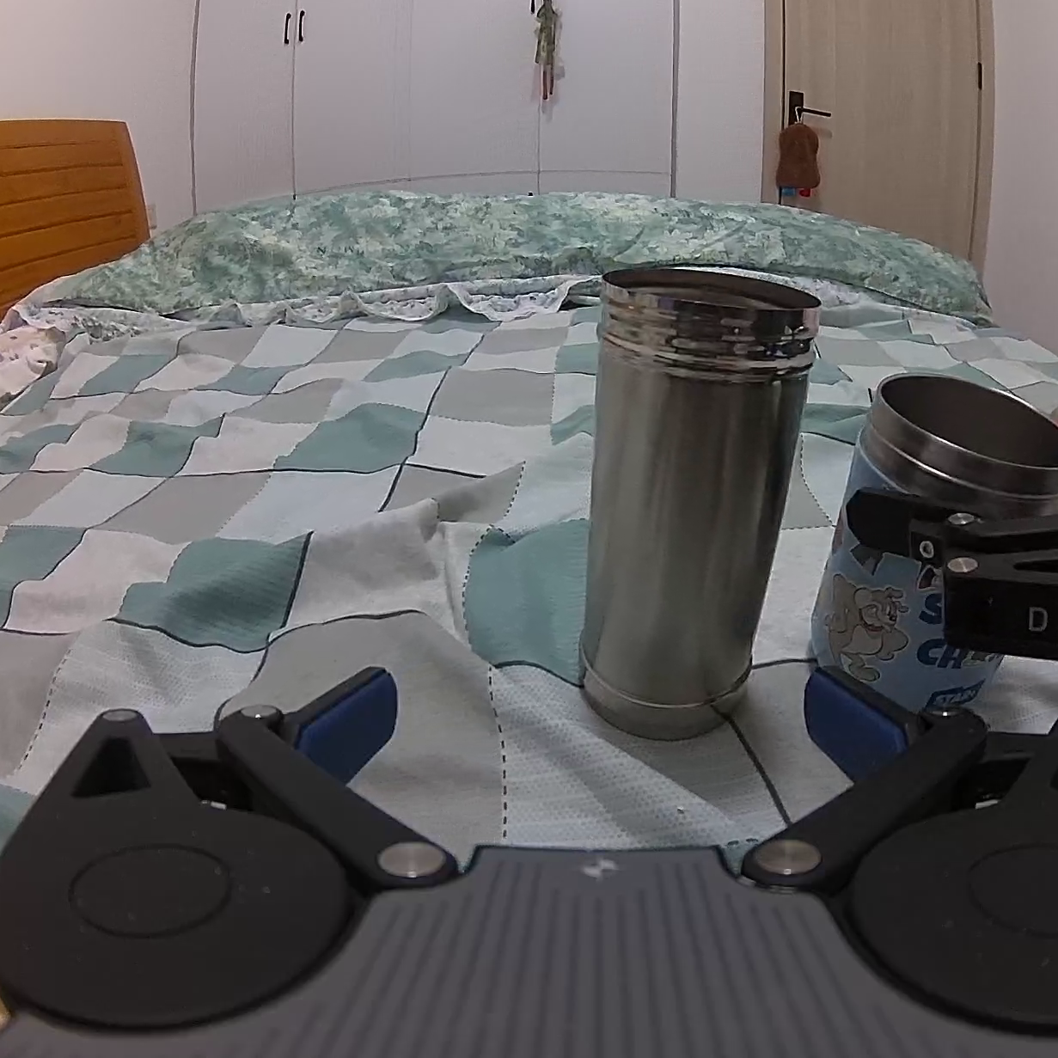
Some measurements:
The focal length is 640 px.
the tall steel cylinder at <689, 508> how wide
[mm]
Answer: I'd say 58 mm.
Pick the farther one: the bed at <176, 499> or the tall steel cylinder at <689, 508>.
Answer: The more distant is the bed.
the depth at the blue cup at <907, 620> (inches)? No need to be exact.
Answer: Somewhere near 8 in.
